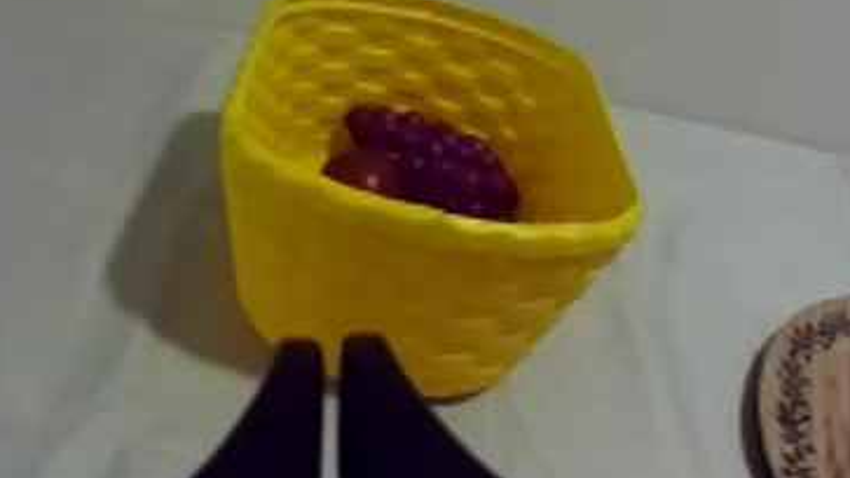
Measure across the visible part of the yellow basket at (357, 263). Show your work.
Real size ~ 16.8 cm
Edge pixels: (223, 127), (610, 256)
Apparent size = sqrt((610 - 223)**2 + (256 - 127)**2) = 408 px
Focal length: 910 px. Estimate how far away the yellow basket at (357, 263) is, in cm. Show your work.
Depth = focal length * real size / apparent size = 910 * 16.8 / 408 = 37.5 cm
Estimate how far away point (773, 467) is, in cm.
38.0
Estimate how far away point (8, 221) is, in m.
0.476
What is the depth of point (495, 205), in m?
0.503
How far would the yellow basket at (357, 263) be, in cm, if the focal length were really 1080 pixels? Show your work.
Depth = focal length * real size / apparent size = 1080 * 16.8 / 408 = 44.5 cm
